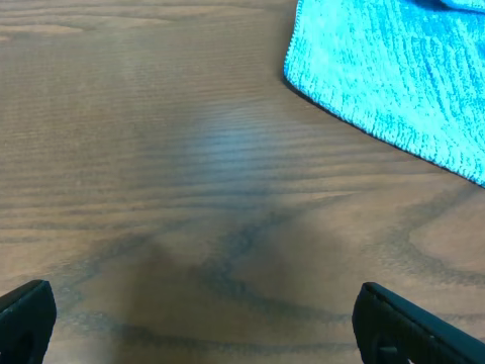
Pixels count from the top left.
how far till the fingertips are even with the cloth located at [406, 65]
[A] 0.113 m
[B] 0.201 m
[C] 0.359 m
[D] 0.639 m
[B] 0.201 m
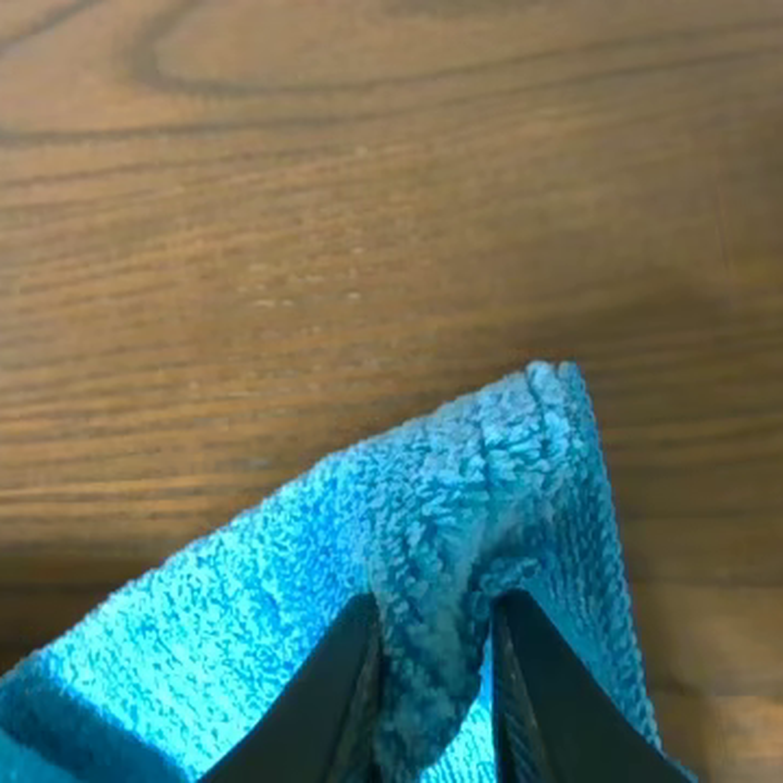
how far till the fingertips are even with the cloth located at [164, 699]
[A] 0.032 m
[B] 0.008 m
[C] 0.015 m
[A] 0.032 m
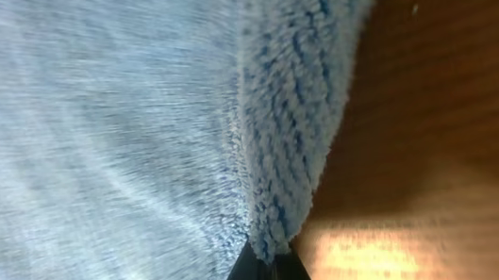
how far till the fingertips are even with the cloth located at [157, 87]
[A] 0.019 m
[B] 0.032 m
[B] 0.032 m
